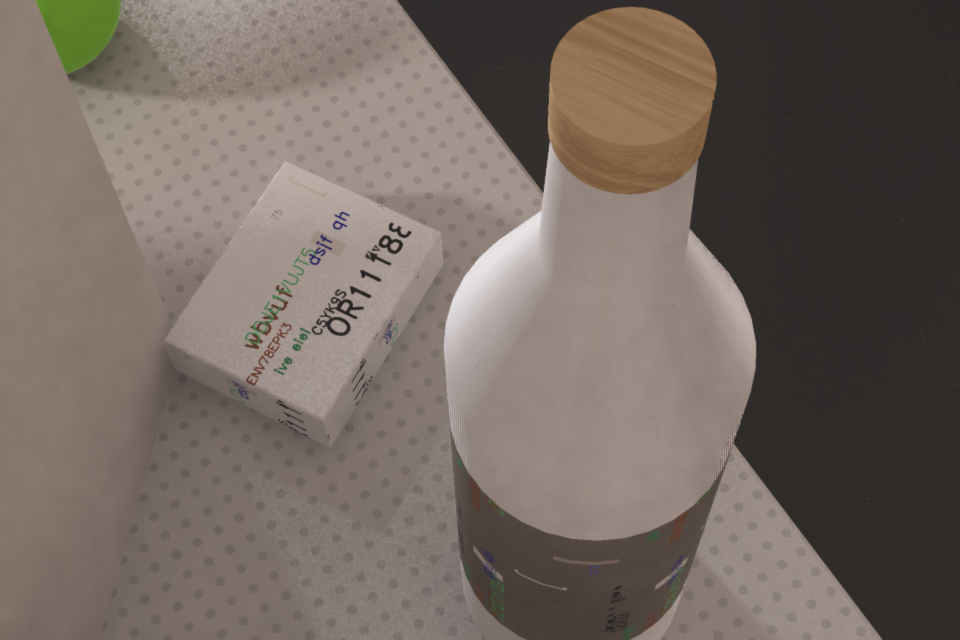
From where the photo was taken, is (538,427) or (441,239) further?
(441,239)

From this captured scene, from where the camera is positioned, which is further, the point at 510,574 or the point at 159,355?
the point at 159,355

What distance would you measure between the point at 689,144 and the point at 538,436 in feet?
0.334

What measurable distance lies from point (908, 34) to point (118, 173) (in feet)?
3.602

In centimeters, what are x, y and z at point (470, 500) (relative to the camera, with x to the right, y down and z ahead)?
(-0.3, 4.9, 44.1)

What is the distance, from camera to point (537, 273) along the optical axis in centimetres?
35.3

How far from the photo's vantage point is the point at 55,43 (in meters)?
0.621

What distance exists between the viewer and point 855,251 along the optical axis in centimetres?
146.2

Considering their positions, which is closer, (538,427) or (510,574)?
(538,427)

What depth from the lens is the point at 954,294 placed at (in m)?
1.442

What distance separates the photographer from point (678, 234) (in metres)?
0.329

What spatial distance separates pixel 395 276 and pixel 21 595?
0.591 ft

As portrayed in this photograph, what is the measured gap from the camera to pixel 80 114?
462 millimetres

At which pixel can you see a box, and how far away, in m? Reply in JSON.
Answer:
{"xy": [306, 302], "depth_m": 0.583}

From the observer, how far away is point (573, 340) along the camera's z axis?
354 mm

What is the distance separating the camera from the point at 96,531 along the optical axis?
0.536 metres

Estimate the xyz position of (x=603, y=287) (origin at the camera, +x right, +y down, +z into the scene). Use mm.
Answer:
(25, -7, 337)

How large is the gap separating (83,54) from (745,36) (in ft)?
3.382
